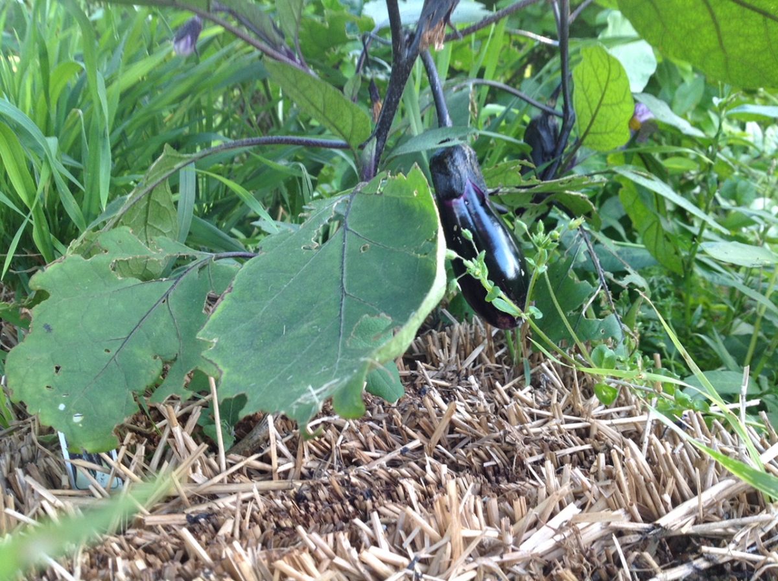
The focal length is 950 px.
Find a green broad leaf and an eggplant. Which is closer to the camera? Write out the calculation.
Green broad leaf: at (330, 300), depth ~ 59.9 cm
Eggplant: at (482, 229), depth ~ 72.0 cm
Comparison: 59.9 < 72.0
Closer to the camera: green broad leaf
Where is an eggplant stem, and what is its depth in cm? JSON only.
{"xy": [436, 89], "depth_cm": 74.3}
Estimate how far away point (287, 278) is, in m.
0.623
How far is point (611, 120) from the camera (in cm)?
84.7
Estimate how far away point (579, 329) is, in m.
0.753
